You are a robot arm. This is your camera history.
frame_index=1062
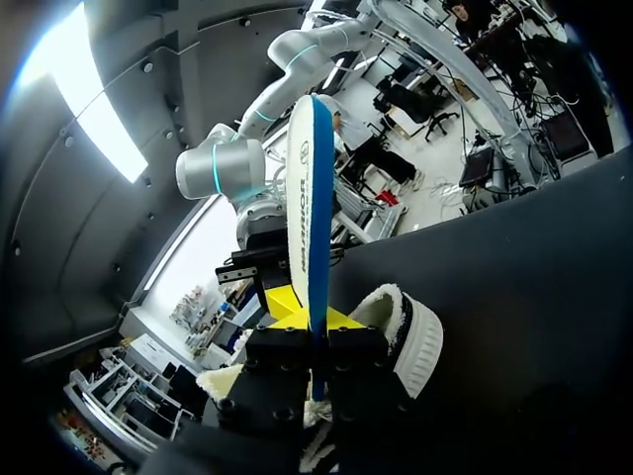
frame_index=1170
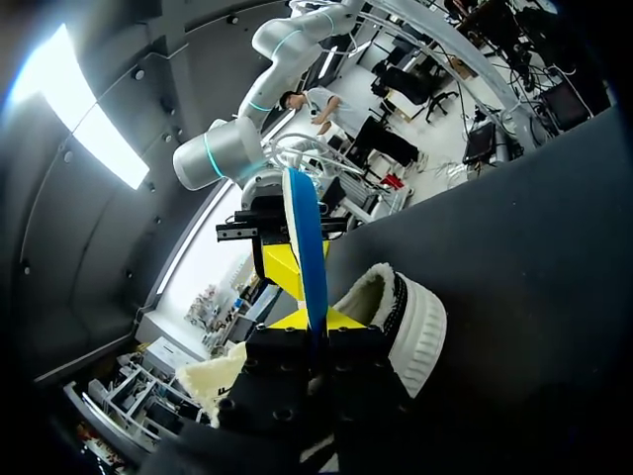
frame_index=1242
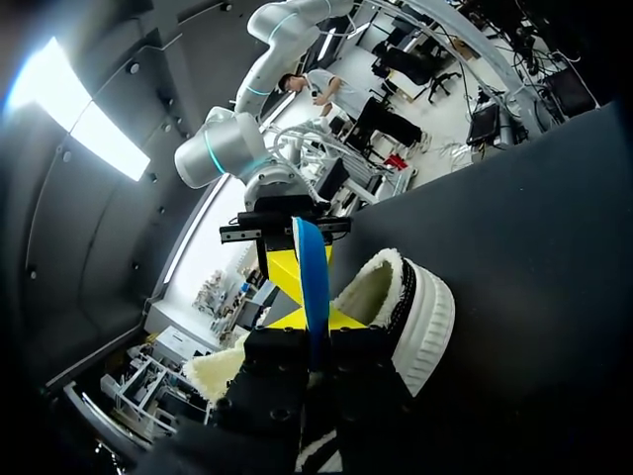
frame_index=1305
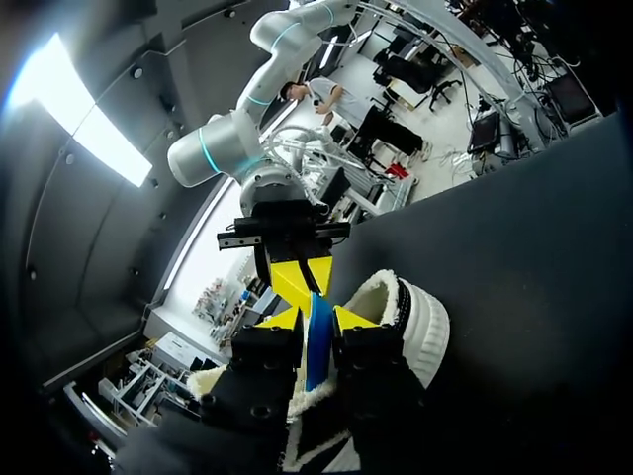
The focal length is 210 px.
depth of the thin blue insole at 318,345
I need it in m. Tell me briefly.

0.09 m.

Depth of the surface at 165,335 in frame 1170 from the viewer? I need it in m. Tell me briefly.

Depth: 3.07 m.

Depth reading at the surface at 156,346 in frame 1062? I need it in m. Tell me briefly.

Looks like 2.66 m.

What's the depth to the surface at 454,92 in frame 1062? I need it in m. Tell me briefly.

It's about 0.62 m away.

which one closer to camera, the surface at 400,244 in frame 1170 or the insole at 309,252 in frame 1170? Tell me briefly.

That would be the insole at 309,252 in frame 1170.

